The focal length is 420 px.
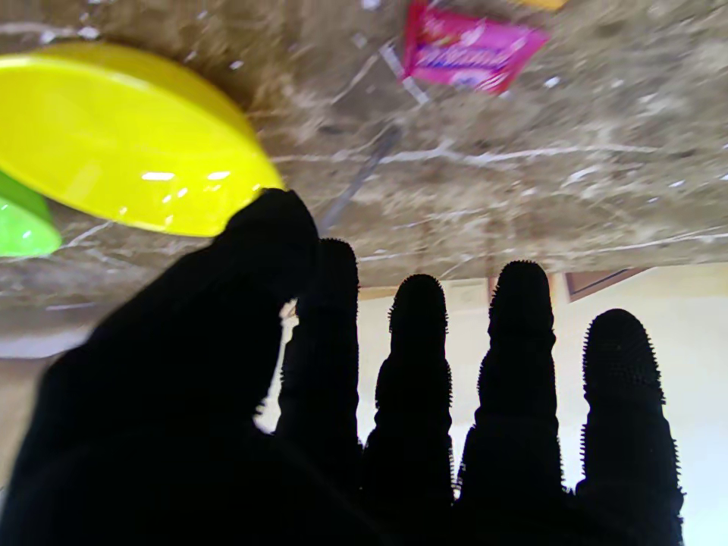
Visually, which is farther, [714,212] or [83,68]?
[714,212]

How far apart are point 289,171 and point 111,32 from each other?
0.128m

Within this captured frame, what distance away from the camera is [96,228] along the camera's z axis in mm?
418

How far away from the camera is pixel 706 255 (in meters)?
0.395

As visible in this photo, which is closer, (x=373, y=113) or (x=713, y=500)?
(x=373, y=113)

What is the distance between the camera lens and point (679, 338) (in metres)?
0.414

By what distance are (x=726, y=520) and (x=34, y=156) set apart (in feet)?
1.879

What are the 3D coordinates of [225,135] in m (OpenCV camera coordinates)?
(-0.064, -0.064, 0.196)

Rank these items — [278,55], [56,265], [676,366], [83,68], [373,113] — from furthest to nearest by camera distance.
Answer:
[56,265], [676,366], [373,113], [278,55], [83,68]

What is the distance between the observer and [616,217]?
339 mm

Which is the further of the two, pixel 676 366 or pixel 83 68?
pixel 676 366

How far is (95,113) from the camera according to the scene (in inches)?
9.23

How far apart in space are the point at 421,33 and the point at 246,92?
0.105 meters

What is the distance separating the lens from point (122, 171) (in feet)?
0.870

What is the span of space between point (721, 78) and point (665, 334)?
30.4cm

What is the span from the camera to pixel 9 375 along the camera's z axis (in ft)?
2.172

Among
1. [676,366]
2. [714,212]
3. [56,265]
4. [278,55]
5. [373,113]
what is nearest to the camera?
[278,55]

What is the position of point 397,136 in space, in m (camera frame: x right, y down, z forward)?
(0.022, -0.088, 0.266)

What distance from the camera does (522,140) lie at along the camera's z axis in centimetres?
25.9

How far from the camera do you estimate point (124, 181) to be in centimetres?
26.8

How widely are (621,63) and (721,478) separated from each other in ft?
1.234

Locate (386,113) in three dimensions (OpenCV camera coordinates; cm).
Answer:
(1.4, -9.5, 24.7)

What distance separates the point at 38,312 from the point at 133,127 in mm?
658
